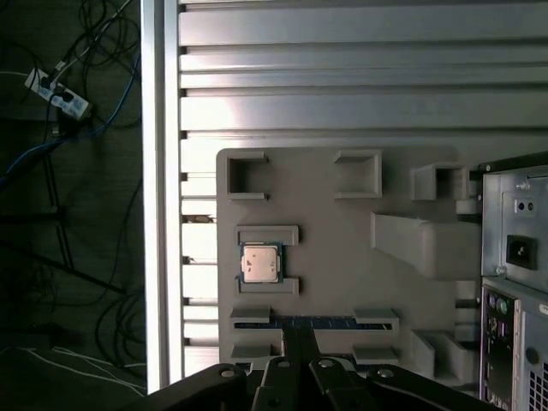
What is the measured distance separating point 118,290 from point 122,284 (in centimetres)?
2.4

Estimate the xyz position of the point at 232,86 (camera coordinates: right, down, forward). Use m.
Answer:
(-0.039, -0.116, 0.317)

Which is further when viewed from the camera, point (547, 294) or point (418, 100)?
point (418, 100)

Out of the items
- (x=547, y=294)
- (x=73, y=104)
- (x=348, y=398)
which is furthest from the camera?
(x=73, y=104)

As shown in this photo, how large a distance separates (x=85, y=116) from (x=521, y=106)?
1255mm

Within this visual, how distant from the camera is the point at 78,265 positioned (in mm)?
1198

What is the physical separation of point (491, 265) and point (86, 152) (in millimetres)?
1245

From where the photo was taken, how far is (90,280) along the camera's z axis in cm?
110.2

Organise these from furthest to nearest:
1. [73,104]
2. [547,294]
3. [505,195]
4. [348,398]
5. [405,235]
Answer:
[73,104] > [505,195] > [547,294] > [405,235] > [348,398]

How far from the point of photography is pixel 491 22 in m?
0.303

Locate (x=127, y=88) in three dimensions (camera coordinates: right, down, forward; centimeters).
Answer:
(-50.6, -41.9, 115.9)

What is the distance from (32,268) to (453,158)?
1.400 m

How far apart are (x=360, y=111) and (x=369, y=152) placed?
0.204 feet

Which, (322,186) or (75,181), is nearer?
(322,186)

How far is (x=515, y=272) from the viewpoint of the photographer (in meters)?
0.279

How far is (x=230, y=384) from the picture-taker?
10.0cm

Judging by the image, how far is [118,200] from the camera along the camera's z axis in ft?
3.864

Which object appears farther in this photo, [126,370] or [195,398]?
[126,370]

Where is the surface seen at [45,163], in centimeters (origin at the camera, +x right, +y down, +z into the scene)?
(-79.6, -16.4, 116.9)

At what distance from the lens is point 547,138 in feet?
0.998

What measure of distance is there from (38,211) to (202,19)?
1.164m

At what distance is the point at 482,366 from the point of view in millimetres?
300

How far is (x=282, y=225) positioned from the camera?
311 millimetres
